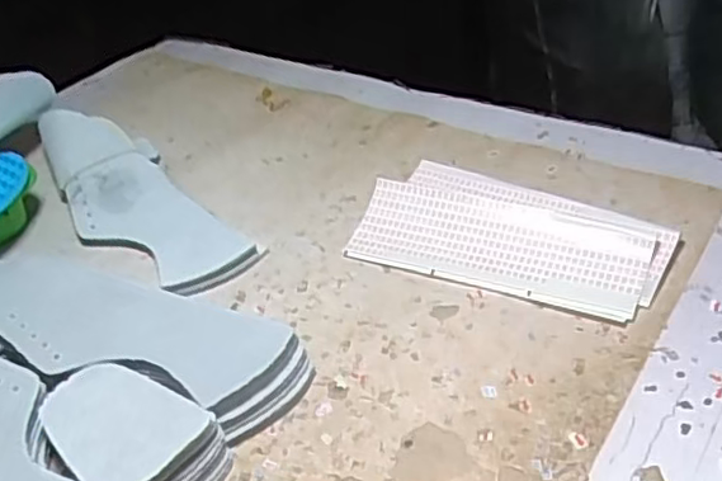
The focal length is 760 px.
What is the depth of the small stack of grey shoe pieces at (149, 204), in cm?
61.2
